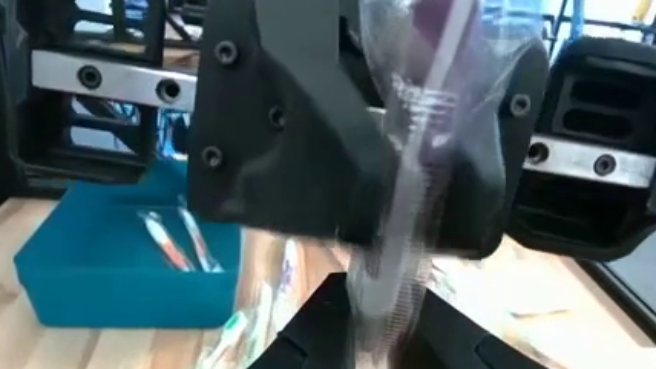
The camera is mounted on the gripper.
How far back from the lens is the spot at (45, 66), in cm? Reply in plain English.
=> The spot at (45, 66) is at a depth of 13.1 cm.
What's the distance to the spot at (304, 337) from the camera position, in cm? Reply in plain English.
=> Looking through the camera, the spot at (304, 337) is about 7.3 cm away.
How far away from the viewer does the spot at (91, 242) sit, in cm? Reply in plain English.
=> The depth of the spot at (91, 242) is 55.3 cm.
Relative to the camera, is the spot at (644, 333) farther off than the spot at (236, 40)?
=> Yes.
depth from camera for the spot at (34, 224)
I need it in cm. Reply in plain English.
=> From the lens, the spot at (34, 224) is about 58.3 cm away.
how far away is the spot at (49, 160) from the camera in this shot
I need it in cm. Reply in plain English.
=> In camera coordinates, the spot at (49, 160) has a depth of 14.1 cm.
